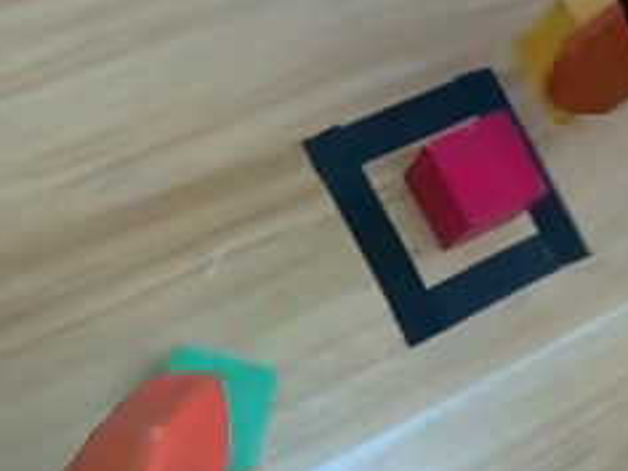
Of the two upright gridlines in a rule-of-thirds overlay, which one, right or left, is closer to the red cube at (477, 179)? Return JSON.

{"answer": "right"}

Scanning the photo bottom row first and moving up, which gets encountered earlier, the teal-green cube at (251, 384) or the red cube at (477, 179)? Return JSON.

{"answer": "the teal-green cube"}

With x set to the teal-green cube at (251, 384)'s center column, would img[:, x:] contain the red cube at (477, 179)'s center? Return JSON.

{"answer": "yes"}

